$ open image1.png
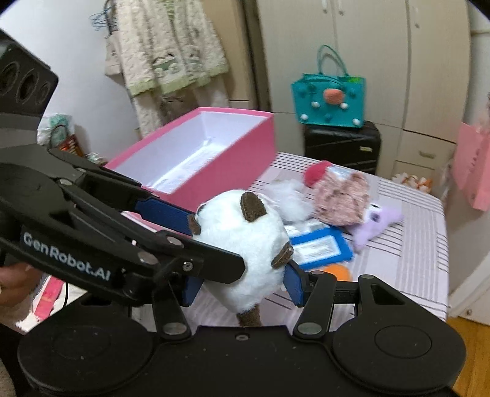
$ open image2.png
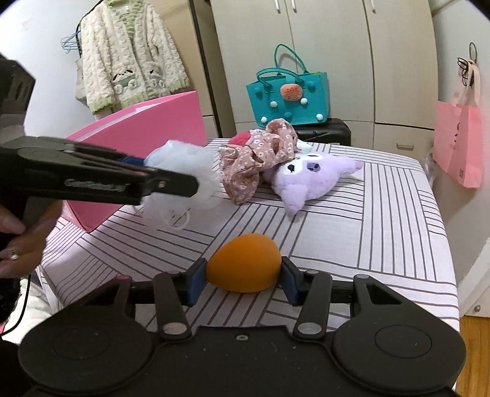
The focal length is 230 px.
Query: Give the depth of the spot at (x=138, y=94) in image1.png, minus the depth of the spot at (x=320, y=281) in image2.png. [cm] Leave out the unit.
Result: 77.0
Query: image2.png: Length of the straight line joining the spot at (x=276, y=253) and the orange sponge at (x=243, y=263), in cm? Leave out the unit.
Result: 2.1
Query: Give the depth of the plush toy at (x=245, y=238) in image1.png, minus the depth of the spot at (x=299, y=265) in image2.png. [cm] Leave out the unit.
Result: -3.5
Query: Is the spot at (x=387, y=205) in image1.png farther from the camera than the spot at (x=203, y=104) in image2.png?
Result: No
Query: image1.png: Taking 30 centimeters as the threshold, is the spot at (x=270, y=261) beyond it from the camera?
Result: No
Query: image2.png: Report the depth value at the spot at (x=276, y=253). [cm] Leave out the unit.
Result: 13.1
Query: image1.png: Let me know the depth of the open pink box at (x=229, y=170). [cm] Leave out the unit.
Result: 35.9
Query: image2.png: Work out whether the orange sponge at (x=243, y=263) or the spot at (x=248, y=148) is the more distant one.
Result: spot at (x=248, y=148)
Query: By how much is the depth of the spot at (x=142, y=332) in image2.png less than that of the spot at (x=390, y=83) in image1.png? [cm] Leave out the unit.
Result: 69.6
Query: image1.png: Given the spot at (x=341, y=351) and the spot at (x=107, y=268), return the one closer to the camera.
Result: spot at (x=341, y=351)
